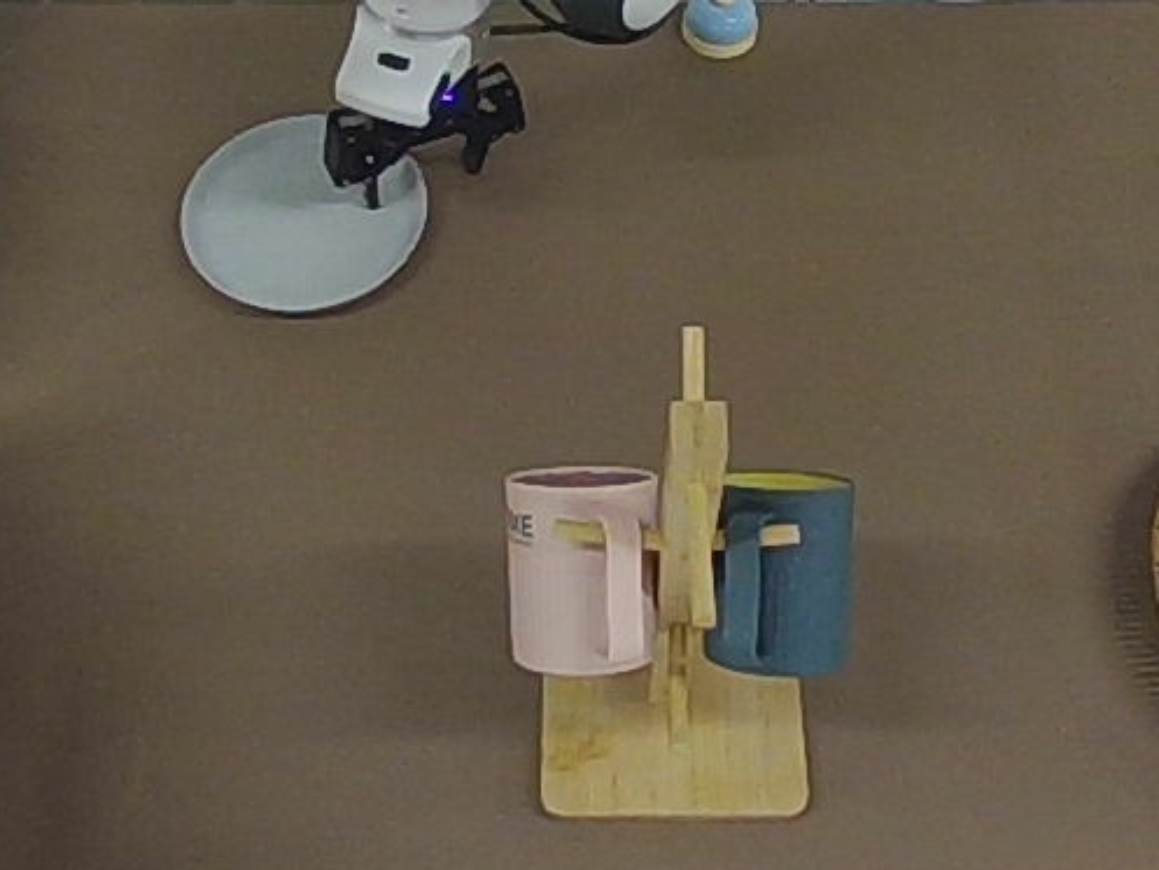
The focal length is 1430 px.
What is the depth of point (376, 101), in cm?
93.2
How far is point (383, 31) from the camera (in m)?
0.942
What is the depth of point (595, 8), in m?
0.889
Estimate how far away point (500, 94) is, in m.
1.073
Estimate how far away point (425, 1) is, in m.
0.914
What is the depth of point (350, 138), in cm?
102.9
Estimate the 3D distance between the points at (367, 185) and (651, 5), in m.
0.304
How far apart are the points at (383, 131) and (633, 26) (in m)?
0.231
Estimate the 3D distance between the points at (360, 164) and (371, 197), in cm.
3.3
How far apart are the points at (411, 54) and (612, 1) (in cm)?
14.6
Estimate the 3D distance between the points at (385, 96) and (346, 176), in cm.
14.6
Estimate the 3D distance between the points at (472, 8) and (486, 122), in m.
0.187
